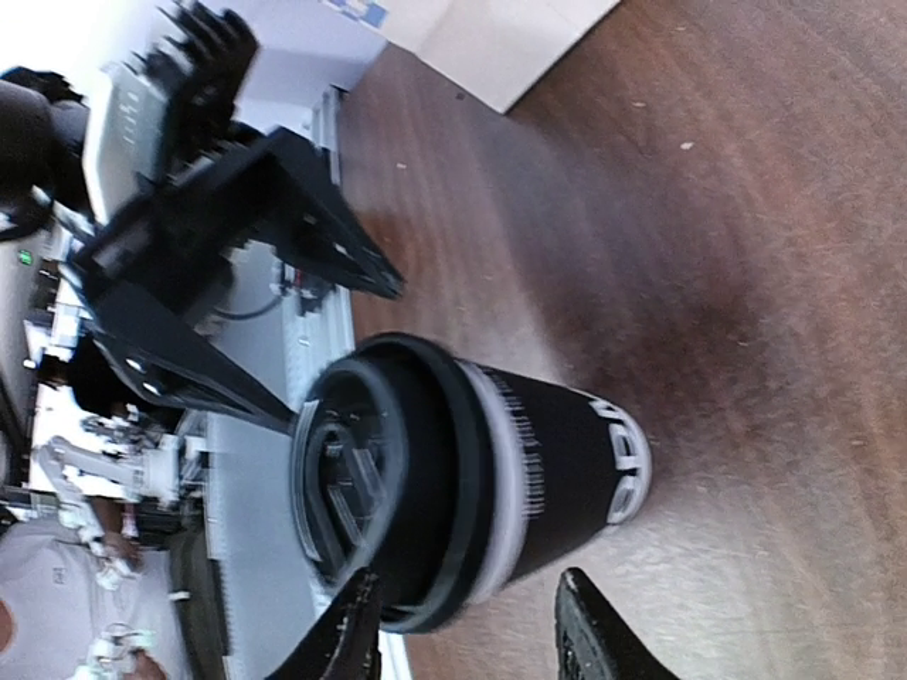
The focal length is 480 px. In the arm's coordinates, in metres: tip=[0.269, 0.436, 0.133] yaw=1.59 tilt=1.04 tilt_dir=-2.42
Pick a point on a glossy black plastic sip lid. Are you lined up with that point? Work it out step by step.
Glossy black plastic sip lid: at (391, 439)
Going straight down, the gripper lands at: (686, 529)
Error right in the picture ≈ -0.017 m
Error up in the picture ≈ 0.034 m
Picture right, in the arm's axes = (cos(yaw), sin(yaw)) = (cos(1.59), sin(1.59)) = (-0.019, 1.000)
Picture up, in the arm's axes = (-sin(yaw), cos(yaw)) = (-1.000, -0.019)
Move = error right × picture right + error up × picture up = -0.017 × (-0.019, 1.000) + 0.034 × (-1.000, -0.019) = (-0.034, -0.018) m
Target = tip + move = (0.269, 0.436) + (-0.034, -0.018) = (0.235, 0.418) m
Distance to move = √((-0.034)² + (-0.018)²) = 0.038 m
Lined up (within 0.02 m)? 0.038 ≥ 0.02, so no
